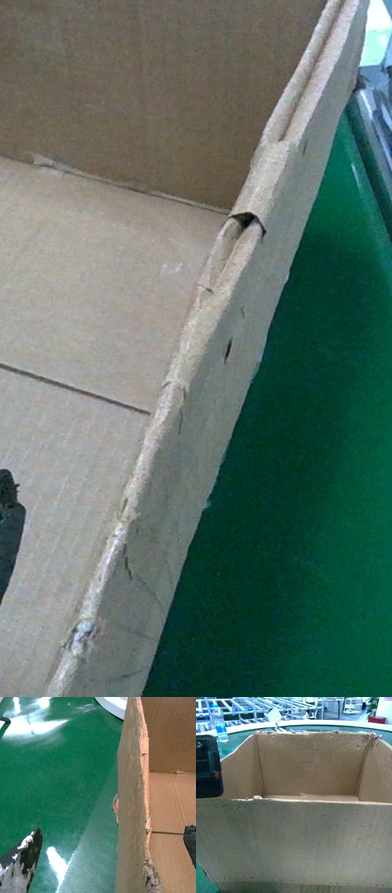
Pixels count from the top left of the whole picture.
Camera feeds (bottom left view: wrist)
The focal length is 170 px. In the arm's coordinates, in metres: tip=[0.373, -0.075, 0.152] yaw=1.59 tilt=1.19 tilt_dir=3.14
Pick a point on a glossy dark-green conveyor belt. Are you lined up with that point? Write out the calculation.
Glossy dark-green conveyor belt: pixel (44, 781)
Going straight down, the gripper lands at: (101, 890)
Offset right in the image ≈ -0.121 m
Offset up in the image ≈ 0.211 m
Image right, in the arm's axes = (cos(yaw), sin(yaw)) = (cos(1.59), sin(1.59)) = (-0.019, 1.000)
Image up, in the arm's axes = (-sin(yaw), cos(yaw)) = (-1.000, -0.019)
Move = offset right * image right + offset up * image up = -0.121 * (-0.019, 1.000) + 0.211 * (-1.000, -0.019) = (-0.209, -0.125) m
Goal = tip + move = (0.373, -0.075) + (-0.209, -0.125) = (0.164, -0.200) m
Length of the move = sqrt((-0.209)^2 + (-0.125)^2) = 0.244 m
Lined up (within 0.02 m)? 0.244 >= 0.02, so no
